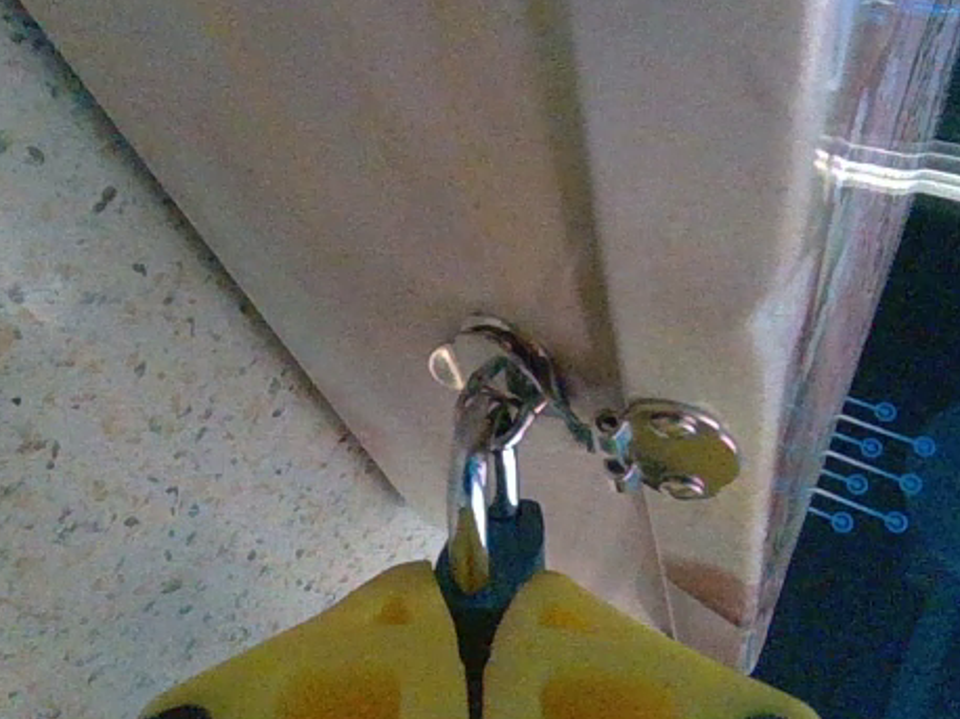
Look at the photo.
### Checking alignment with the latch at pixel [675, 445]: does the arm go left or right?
right

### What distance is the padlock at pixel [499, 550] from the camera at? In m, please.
0.087

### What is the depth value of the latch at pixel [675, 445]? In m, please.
0.086

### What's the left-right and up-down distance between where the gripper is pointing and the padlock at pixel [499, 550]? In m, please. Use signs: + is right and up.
+0.002, +0.012

